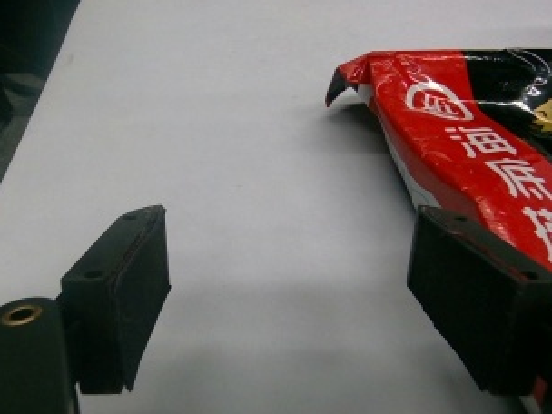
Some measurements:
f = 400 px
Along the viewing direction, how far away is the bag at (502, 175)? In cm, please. It's about 12.4 centimetres away.
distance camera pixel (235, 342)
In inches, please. 4.7 inches.
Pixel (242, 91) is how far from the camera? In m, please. Roughly 0.208 metres.
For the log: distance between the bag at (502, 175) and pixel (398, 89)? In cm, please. The distance is about 5.2 centimetres.
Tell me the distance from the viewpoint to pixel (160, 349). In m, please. That's 0.117 metres.
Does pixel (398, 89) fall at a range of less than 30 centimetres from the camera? Yes
